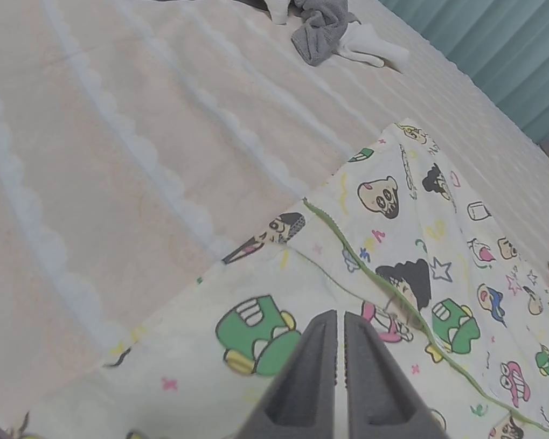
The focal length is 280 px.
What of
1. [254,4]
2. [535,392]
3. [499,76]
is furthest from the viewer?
[499,76]

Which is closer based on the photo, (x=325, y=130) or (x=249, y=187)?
(x=249, y=187)

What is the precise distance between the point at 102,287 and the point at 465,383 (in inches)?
9.77

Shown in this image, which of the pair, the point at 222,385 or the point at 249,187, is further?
the point at 249,187

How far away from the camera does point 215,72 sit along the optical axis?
249 mm

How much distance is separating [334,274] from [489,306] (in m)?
0.176

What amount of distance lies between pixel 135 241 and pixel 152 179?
42 millimetres

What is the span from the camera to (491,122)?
619 mm

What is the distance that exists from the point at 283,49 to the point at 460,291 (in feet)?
1.135

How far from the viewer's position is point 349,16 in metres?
0.421

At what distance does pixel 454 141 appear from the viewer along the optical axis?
402 millimetres

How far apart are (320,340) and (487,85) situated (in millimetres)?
1557

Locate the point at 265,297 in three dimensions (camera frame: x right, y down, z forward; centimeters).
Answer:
(-0.6, 4.3, 15.8)

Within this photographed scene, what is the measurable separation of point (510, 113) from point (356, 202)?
4.879 feet

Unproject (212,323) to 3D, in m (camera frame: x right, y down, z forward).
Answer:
(-0.033, 0.053, 0.142)

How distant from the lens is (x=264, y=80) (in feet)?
0.889

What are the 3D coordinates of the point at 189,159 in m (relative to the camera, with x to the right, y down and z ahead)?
(-0.059, -0.040, 0.191)

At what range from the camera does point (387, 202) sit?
22.8cm

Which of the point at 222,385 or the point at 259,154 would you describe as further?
the point at 259,154

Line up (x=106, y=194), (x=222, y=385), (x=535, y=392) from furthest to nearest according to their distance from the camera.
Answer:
(x=535, y=392), (x=106, y=194), (x=222, y=385)

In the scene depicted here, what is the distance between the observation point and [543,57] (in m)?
0.773

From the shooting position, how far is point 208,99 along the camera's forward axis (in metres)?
0.226

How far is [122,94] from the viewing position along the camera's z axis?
7.62 inches
